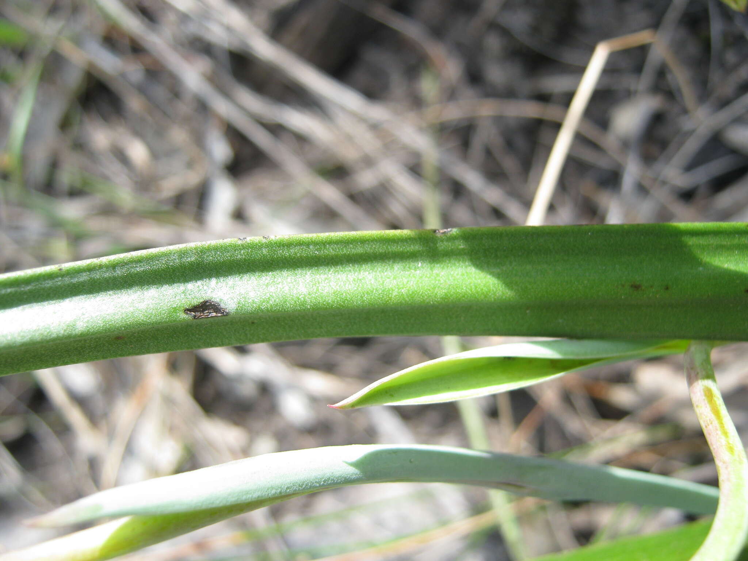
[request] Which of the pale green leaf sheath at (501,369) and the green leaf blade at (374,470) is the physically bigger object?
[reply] green leaf blade
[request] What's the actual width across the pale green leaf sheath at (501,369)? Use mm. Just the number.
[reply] 4
